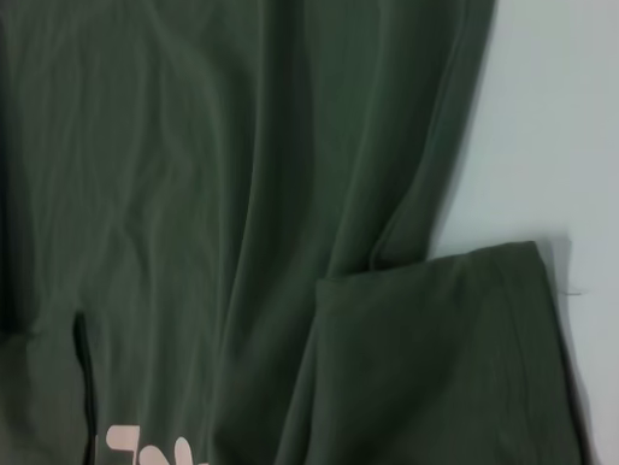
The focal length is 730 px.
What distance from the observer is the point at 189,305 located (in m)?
0.355

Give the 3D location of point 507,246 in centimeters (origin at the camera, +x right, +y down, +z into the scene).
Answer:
(6.3, 0.4, 23.0)

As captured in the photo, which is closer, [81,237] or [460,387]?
[460,387]

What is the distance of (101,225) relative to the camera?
43.5cm

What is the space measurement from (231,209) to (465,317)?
139 mm

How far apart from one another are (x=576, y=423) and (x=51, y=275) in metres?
0.353

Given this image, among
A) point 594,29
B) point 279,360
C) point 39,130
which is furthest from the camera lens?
point 39,130

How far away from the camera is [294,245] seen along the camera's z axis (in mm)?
304

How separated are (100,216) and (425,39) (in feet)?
0.803

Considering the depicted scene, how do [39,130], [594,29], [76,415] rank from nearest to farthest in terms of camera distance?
[594,29] < [76,415] < [39,130]

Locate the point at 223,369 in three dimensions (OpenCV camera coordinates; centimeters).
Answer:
(-3.6, 5.7, 30.7)

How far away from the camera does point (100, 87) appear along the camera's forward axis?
1.549ft

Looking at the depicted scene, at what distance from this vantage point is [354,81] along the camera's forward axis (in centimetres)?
30.0

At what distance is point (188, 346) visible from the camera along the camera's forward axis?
35.0cm

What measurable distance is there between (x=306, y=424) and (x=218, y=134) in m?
0.154

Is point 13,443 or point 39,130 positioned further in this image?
point 39,130

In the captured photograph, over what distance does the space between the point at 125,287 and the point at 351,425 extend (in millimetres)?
193

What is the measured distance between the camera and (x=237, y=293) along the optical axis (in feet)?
1.024

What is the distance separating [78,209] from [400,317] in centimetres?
28.2

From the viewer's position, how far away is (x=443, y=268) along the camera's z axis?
0.239 m

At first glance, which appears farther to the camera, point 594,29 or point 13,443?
point 13,443

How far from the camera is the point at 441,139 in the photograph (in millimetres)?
260

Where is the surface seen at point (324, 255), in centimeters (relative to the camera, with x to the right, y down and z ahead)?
(0.6, 0.9, 29.1)
